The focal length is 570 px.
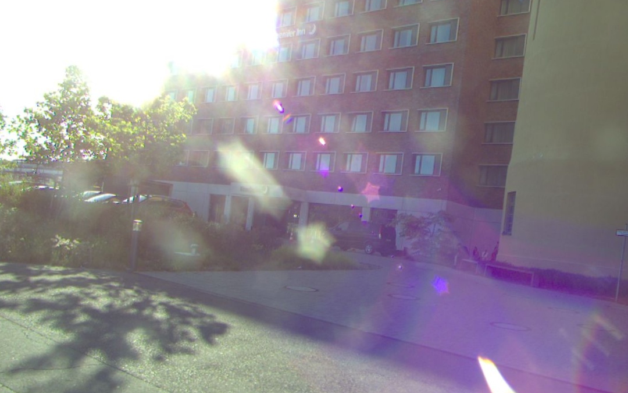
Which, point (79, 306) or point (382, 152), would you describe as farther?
point (382, 152)

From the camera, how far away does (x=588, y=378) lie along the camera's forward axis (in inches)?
276

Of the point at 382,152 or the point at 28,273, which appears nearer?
the point at 28,273

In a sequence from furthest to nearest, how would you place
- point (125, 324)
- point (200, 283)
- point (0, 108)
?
point (0, 108), point (200, 283), point (125, 324)

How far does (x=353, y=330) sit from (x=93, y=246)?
822 cm

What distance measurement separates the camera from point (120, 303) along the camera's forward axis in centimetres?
879

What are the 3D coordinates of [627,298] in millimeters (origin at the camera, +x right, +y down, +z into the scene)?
(11125, 3434, 19066)

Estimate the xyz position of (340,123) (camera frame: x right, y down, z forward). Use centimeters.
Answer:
(216, -551, 4578)

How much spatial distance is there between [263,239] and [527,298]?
774 centimetres

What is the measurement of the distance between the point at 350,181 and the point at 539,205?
74.0ft

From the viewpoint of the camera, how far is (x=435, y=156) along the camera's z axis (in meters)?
39.3

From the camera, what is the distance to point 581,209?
2144cm

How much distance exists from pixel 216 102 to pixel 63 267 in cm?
4643

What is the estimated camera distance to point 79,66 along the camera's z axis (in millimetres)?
24358

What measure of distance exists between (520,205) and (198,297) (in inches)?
692

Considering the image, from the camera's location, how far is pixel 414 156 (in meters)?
40.7

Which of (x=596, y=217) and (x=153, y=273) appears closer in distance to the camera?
(x=153, y=273)

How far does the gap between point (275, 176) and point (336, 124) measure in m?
7.56

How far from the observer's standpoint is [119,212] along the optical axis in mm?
18720

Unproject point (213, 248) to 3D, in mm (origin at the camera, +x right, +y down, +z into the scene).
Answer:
(-3244, 1664, 19159)

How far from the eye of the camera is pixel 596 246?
824 inches

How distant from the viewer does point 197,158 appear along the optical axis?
58.9 meters

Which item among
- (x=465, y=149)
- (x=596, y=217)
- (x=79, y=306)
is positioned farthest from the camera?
(x=465, y=149)
